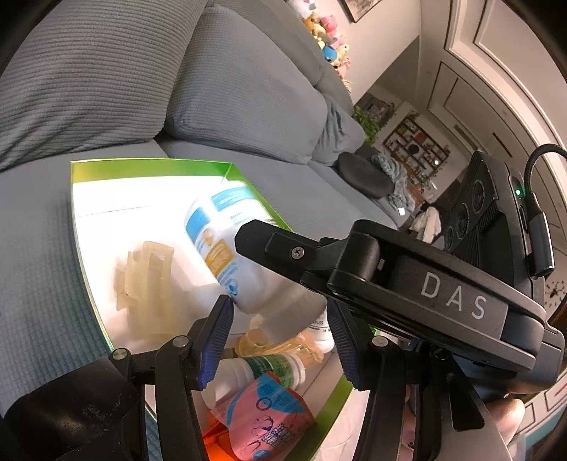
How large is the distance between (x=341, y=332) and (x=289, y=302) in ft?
0.11

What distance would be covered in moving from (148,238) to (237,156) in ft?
1.20

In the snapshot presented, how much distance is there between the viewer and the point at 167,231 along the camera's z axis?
22.2 cm

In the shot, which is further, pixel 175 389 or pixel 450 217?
pixel 450 217

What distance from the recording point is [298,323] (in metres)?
0.11

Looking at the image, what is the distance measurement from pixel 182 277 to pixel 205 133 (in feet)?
1.16

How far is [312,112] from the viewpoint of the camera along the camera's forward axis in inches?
26.88

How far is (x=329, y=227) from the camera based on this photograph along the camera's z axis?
52.2cm

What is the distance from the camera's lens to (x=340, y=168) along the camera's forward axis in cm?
117.8

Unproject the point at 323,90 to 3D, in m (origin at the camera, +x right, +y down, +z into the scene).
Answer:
(0.207, -0.746, 0.868)

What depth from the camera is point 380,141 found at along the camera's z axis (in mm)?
3749

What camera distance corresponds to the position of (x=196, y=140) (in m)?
0.42

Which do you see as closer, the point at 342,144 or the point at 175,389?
the point at 175,389

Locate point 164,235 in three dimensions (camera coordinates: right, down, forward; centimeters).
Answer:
(-12.9, -0.7, 21.5)

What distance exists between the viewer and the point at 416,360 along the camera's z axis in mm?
64

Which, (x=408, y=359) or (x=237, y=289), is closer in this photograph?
(x=408, y=359)

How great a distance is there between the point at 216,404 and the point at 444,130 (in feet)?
15.60

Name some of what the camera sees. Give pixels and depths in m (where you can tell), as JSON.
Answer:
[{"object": "dark round cushion", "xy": [365, 177], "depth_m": 1.199}, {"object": "pink pouch", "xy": [266, 418], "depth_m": 0.091}, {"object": "small green-labelled bottle", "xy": [269, 369]}, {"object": "green-rimmed white box", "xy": [149, 167], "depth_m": 0.185}]
